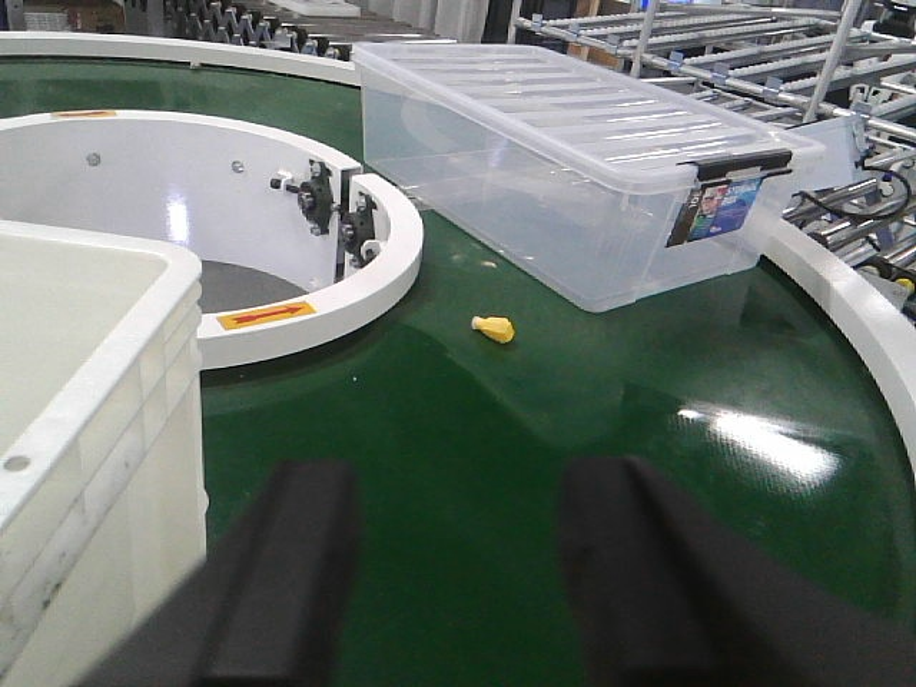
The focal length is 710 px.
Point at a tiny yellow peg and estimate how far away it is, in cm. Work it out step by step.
Position in the image: (494, 328)
Opposite edges: (475, 329), (513, 329)
Size in pixels = 513 - 475 = 38 px
Actual size ≈ 3.9 cm
Depth = focal length * actual size / size in pixels = 710 * 3.9 / 38 = 72.9 cm
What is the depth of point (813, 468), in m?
0.607
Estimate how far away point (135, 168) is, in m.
1.043
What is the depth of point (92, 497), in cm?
25.6
